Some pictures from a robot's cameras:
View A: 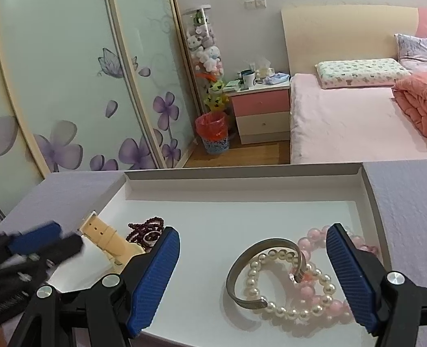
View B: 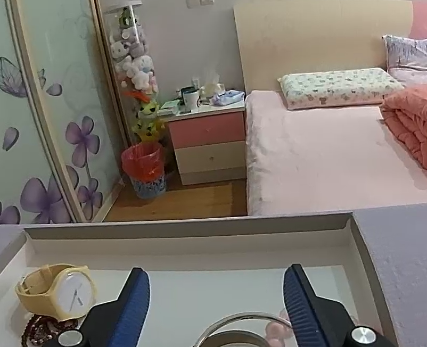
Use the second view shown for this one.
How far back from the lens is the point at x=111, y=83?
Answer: 2099 mm
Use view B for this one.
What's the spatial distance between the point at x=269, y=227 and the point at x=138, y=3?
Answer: 1961 mm
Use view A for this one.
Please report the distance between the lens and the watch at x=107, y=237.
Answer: 196 mm
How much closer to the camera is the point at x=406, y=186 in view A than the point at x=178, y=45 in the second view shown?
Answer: 1790 mm
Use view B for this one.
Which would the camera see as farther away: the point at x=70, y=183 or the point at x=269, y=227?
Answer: The point at x=70, y=183
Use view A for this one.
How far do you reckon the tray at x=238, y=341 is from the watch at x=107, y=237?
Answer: 132 mm
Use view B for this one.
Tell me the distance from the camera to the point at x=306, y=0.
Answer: 1761 mm
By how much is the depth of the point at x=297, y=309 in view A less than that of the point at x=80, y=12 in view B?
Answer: 1579 mm
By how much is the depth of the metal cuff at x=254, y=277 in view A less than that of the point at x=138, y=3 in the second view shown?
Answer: 1611 mm
